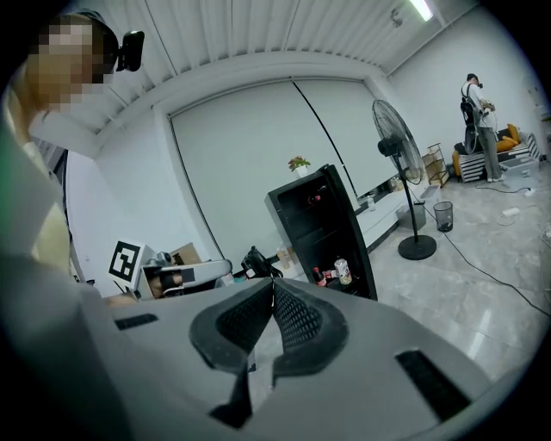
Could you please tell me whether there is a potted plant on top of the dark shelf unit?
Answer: Yes, there is.
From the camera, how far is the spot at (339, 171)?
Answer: 150.0 cm
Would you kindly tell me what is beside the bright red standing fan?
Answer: The fan is black, not red; a black bin is near it.
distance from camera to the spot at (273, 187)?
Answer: 136.2 cm
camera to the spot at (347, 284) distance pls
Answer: 80.4 cm
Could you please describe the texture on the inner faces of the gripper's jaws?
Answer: The inner faces of the black jaws have a raised, grid-like texture.
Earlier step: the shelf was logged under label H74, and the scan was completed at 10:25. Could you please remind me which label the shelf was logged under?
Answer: The shelf was logged under label H74.
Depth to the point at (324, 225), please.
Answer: 99.8 cm
